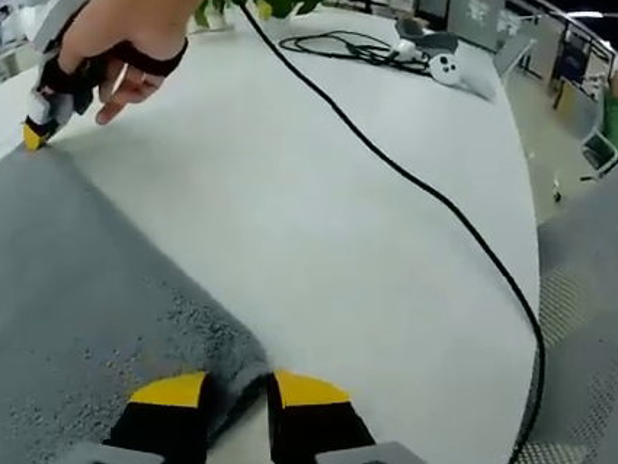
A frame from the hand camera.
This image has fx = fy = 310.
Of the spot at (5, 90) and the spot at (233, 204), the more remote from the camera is the spot at (5, 90).
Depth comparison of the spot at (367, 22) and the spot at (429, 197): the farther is the spot at (367, 22).
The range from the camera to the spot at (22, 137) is 0.251 m.
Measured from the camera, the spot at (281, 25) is 0.583 m away.
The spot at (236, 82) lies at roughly 0.361 m from the camera.
